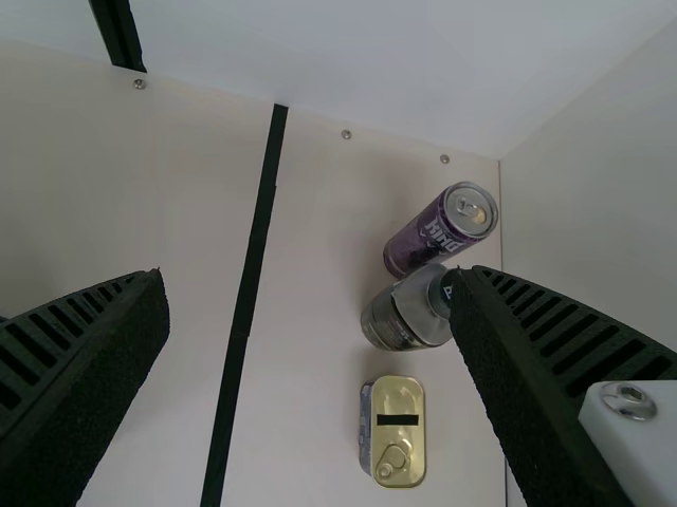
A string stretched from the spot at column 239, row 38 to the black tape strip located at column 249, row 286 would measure 26.5 cm.
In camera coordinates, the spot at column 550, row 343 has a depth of 7.6 cm.
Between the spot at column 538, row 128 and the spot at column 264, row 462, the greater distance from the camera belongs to the spot at column 538, row 128.
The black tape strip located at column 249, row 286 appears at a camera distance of 44.9 cm.
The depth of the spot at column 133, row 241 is 43.4 cm.
